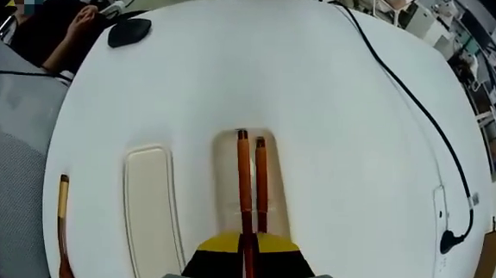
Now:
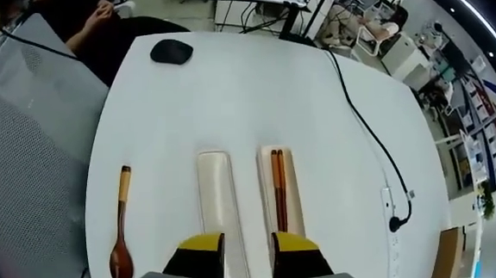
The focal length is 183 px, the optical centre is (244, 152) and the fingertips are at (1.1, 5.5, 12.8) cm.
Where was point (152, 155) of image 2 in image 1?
[87, 159]
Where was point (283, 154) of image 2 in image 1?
[264, 140]
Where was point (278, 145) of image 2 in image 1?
[254, 126]
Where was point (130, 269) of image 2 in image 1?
out of view
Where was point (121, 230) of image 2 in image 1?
[62, 251]
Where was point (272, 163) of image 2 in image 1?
[238, 150]
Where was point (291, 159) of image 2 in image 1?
[275, 146]
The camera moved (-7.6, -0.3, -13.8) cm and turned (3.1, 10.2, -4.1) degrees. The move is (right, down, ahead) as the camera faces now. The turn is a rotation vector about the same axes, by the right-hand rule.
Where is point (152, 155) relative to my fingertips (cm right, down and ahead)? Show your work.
Match in image 1: (87, 159)
Lens distortion: too large to triangulate
Depth: about 26.3 cm
Right of the camera: about -14.6 cm
Down from the camera: about 0.4 cm
From the fingertips = (right, down, depth) - fingertips = (-14.6, 0.4, 26.3) - (1.1, 5.5, 12.8) = (-15.7, -5.1, 13.5) cm
Between the fingers? no
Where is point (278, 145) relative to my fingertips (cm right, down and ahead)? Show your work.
Match in image 1: (254, 126)
Lens distortion: small
Corrected for the turn = (254, 126) rotated by (-3.1, -10.2, 4.1) degrees = (223, 136)
Parallax in x = 223 - 278 = -55 px
Pixels from centre = 223 - 244 = -21 px
Depth = (focal length * move right - pixels from centre * move ahead) / parallax = (183 * (-7.6) - (-21) * (-13.8)) / (-55) = (-1390.8 - 289.8) / (-55) = -1680.6 / (-55) = 30.6 cm
Right of the camera = (x - centre x) * depth / focal length = (278 - 244) * 30.6 / 183 = 5.7 cm
Down from the camera = (y - centre y) * depth / focal length = (145 - 152) * 30.6 / 183 = -1.2 cm
From the fingertips = (right, down, depth) - fingertips = (5.7, -1.2, 30.6) - (1.1, 5.5, 12.8) = (4.6, -6.7, 17.8) cm
Between the fingers? no
